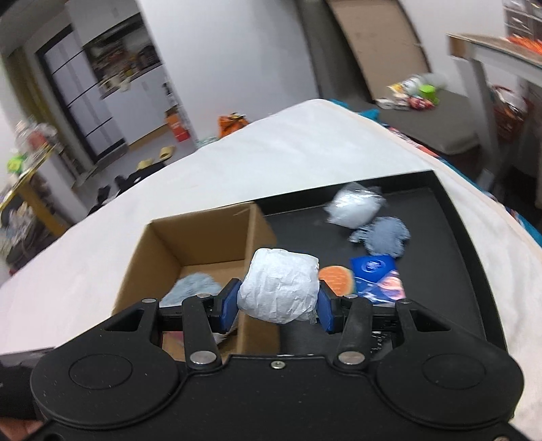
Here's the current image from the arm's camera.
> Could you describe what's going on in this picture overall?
A black gripper is holding a crumpled white object above a white-covered table. On the table are an open cardboard box and a dark tray with a few small items. Behind it, the room has a chair with things piled on it and some cluttered surfaces.
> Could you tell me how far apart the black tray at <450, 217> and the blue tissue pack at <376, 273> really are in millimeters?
136
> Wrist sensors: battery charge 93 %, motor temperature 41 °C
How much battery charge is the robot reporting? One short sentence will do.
The battery charge is 93 %.
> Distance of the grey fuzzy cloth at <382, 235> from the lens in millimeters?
278
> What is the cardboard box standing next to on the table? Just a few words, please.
Next to the black tray.
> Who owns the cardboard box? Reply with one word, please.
Unknown
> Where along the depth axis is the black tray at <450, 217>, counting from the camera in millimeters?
266
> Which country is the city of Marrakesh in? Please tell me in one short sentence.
Marrakesh is in Morocco.
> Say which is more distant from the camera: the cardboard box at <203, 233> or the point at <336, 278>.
cardboard box
